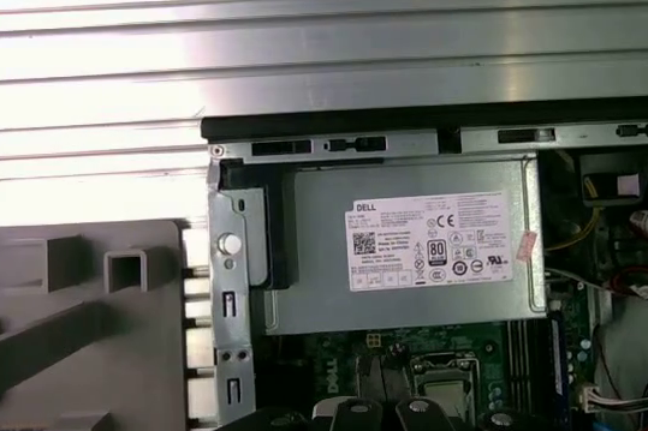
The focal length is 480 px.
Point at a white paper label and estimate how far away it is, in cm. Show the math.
Position in the image: (441, 239)
Endpoints: (348, 247), (508, 235)
Size in the image = √((508 - 348)² + (247 - 235)²) = 160 px
True size ≈ 7.6 cm
Distance from the camera = focal length × true size / size in the image = 480 × 7.6 / 160 = 22.8 cm
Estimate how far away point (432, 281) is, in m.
0.225
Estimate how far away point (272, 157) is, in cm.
21.5
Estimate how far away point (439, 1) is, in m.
0.388
